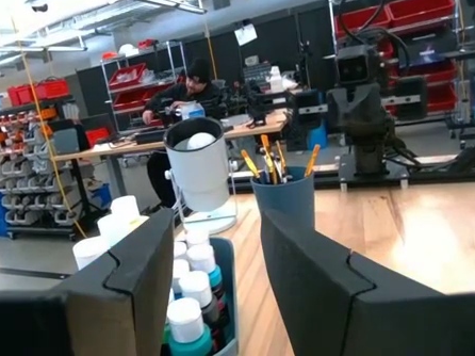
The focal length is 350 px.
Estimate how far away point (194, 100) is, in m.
2.71
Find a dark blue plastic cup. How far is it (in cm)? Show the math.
Location: (288, 197)
Edge pixels: (257, 199), (314, 197)
Size in pixels = √((314 − 257)² + (199 − 197)²) = 57 px
Actual size ≈ 7.4 cm
Distance = focal length × actual size / size in pixels = 350 × 7.4 / 57 = 45.4 cm
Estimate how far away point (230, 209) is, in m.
0.67
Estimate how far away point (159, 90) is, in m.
4.95
